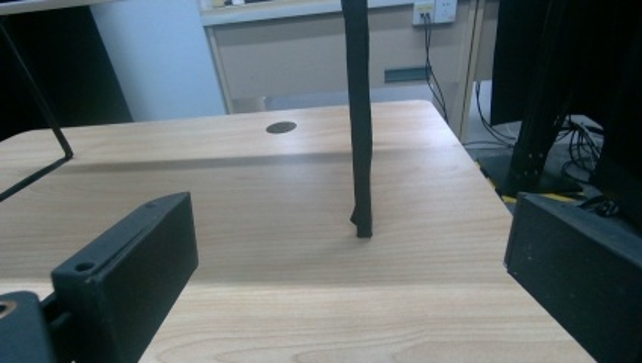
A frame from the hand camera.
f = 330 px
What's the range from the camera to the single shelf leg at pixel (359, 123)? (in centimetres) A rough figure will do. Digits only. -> 21
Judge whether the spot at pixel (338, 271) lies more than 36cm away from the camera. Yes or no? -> No.
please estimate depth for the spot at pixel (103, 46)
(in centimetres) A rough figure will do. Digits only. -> 146
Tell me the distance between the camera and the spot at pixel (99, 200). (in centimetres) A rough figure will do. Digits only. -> 40
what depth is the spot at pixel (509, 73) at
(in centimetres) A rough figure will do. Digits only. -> 129
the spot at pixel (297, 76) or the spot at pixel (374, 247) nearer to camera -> spot at pixel (374, 247)
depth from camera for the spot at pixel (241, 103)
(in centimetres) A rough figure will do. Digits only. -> 173
